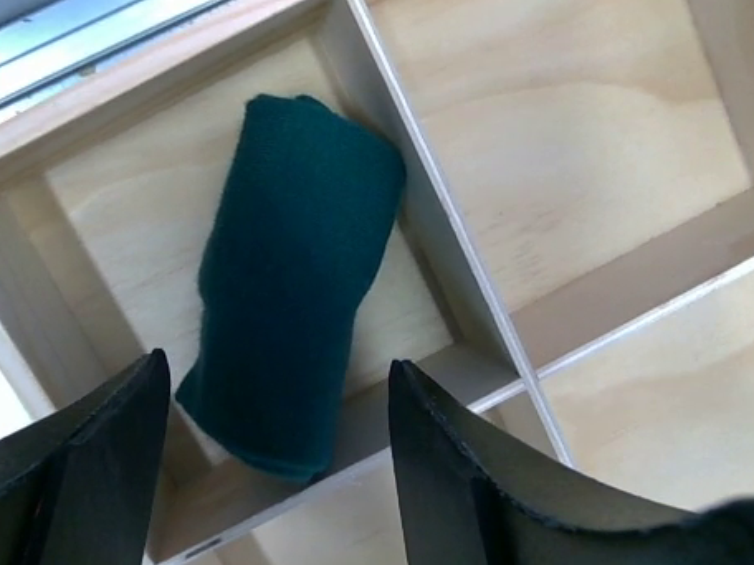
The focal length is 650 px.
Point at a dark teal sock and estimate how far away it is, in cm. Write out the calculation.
Location: (311, 195)
Opposite edges: (240, 458), (331, 113)
Size in pixels = √((331 − 240)² + (458 − 113)²) = 357 px
Actual size ≈ 9.0 cm
Depth = focal length × actual size / size in pixels = 650 × 9.0 / 357 = 16.4 cm
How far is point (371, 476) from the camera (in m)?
0.212
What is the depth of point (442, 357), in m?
0.199
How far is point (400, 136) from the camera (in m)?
0.162
